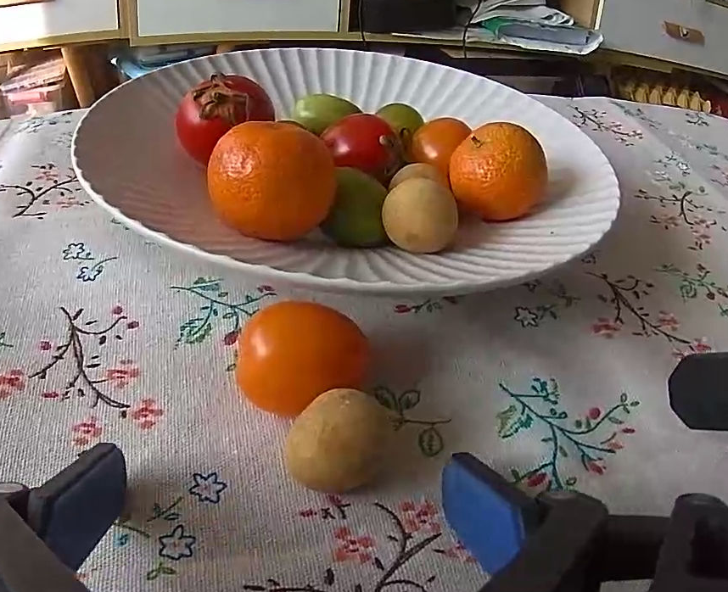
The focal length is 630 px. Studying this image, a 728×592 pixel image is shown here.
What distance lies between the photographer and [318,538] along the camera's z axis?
0.14 m

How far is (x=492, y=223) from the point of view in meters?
0.23

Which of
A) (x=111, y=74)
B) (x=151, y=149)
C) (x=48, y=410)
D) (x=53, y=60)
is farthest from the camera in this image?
(x=111, y=74)

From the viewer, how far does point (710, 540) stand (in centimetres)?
8.1

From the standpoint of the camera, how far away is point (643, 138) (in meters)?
0.38

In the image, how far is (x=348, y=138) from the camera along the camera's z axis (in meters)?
0.24

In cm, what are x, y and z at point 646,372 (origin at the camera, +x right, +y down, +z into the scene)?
(9.7, 2.5, 20.1)

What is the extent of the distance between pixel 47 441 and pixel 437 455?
0.11 m

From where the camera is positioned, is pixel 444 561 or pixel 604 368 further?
pixel 604 368

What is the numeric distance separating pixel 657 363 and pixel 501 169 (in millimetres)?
87

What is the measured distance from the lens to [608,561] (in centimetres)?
9.0

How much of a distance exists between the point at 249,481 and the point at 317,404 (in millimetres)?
27

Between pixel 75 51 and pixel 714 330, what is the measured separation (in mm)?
1110

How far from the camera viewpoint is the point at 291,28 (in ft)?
3.45

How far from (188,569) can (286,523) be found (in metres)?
0.03

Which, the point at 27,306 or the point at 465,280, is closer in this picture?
the point at 465,280

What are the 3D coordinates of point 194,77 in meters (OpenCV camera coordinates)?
(-0.078, -0.105, 0.282)

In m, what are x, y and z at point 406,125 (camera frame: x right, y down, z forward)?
(0.019, -0.073, 0.266)

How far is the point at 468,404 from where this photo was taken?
185 millimetres

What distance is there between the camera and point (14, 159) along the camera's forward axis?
0.28 metres

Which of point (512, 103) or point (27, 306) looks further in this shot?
point (512, 103)

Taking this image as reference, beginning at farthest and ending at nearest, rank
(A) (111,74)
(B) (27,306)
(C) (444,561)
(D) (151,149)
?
(A) (111,74) > (D) (151,149) > (B) (27,306) > (C) (444,561)

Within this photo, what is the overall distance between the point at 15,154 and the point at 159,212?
14.7 cm
